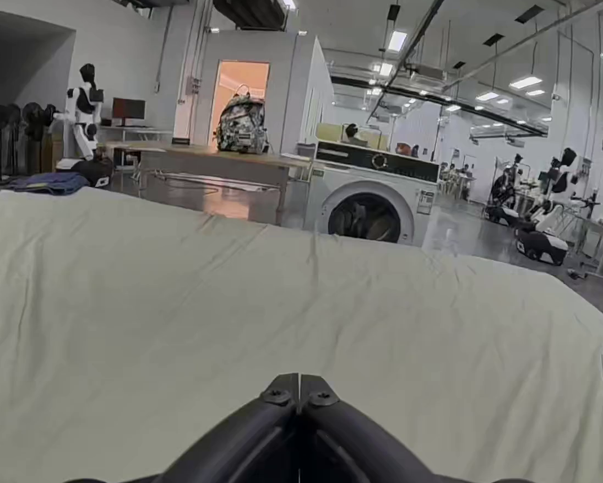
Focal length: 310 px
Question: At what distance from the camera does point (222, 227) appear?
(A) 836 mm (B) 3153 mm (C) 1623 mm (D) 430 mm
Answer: (A)

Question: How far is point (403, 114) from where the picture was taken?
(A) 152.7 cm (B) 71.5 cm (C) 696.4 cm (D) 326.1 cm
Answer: (C)

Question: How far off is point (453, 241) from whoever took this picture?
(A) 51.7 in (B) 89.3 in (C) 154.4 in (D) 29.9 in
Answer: (C)

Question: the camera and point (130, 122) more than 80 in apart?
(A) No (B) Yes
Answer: (B)

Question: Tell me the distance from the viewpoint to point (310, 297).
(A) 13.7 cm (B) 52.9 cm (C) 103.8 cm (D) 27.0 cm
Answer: (B)

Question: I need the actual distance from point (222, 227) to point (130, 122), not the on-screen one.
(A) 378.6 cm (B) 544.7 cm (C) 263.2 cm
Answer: (B)

